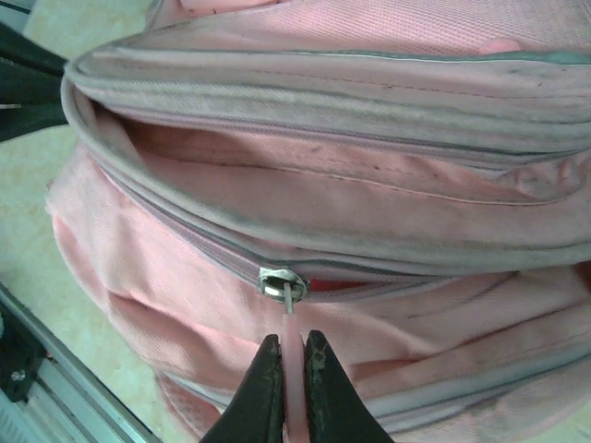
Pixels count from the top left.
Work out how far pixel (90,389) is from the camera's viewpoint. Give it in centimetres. 37.8 centimetres, roughly.
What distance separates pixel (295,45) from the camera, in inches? I'd say 8.2 inches.
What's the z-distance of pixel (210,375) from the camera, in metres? 0.169 metres from the camera.
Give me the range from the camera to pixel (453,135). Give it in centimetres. 16.6 centimetres or so.
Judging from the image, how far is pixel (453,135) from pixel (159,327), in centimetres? Estimated: 16.7 centimetres.
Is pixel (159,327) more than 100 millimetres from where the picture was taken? yes
